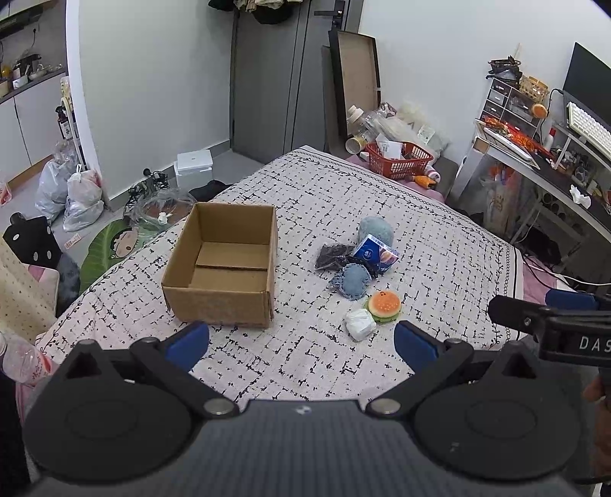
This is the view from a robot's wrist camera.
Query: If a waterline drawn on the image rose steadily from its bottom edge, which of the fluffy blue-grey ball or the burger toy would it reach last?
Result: the fluffy blue-grey ball
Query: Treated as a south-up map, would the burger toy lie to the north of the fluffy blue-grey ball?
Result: yes
